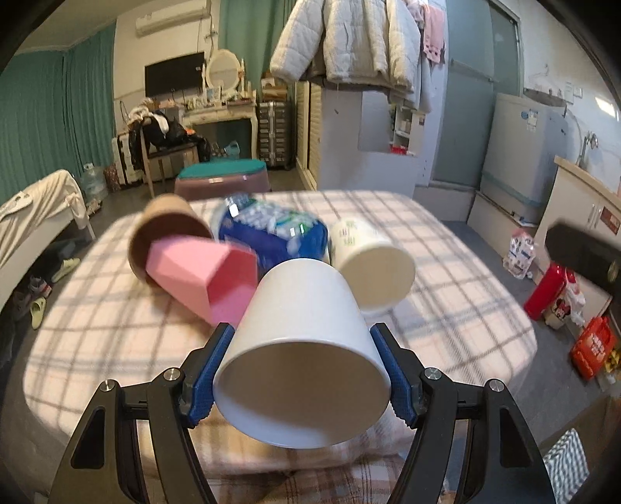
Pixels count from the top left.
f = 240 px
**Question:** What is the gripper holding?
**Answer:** A white cup

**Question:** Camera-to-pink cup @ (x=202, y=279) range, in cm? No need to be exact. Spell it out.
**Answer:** Fifteen centimetres.

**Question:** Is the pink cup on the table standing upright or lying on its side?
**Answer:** The pink cup is lying on its side.

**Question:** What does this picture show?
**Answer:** A gripper holds a white cup over a table with a checked cloth, where a few more cups and a blue can are lying, in a lived-in room with a bed, hanging clothes and green curtains.

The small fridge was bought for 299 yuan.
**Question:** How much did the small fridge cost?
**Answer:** 299 yuan

